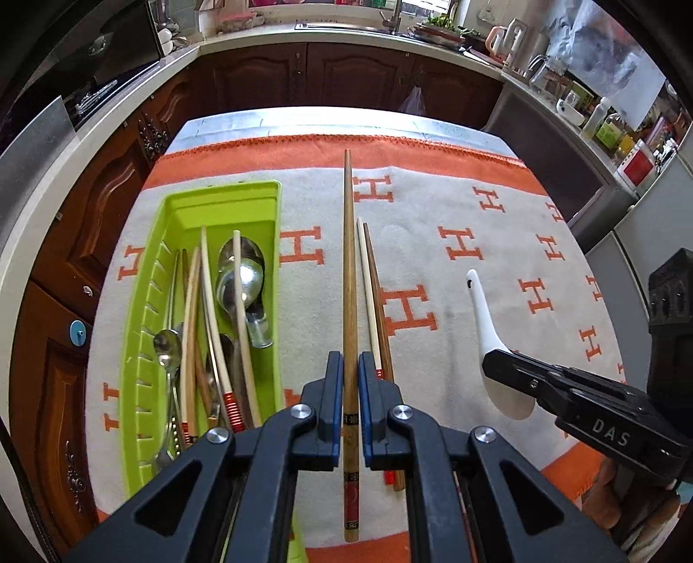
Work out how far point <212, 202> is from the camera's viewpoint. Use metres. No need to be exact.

~0.22 metres.

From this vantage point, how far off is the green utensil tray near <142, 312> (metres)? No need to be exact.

~0.16 metres.

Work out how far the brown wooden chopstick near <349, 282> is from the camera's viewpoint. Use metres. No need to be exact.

~0.14 metres.

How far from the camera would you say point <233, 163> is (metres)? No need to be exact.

~0.29 metres.

